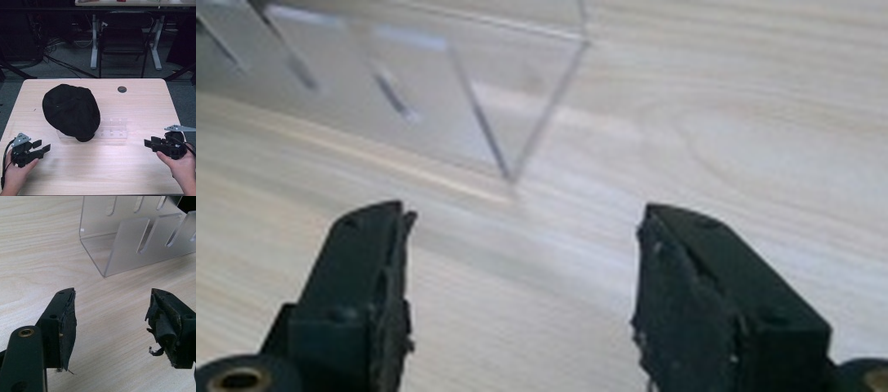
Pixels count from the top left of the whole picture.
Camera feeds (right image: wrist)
How far does point (x=811, y=345) lie from the point of view of this shot?
Approx. 2.9 inches

How far does point (x=862, y=342) lie from the point of view of this shot?
Approx. 8.0 inches

How far does the rack near (x=419, y=46) lie from the point of view of this shot?
Approx. 7.7 inches

How far does point (x=504, y=172) lie from the point of view of this shot?
Approx. 9.7 inches

How far does point (x=245, y=60) lie from the point of view of this shot?
Approx. 10.0 inches

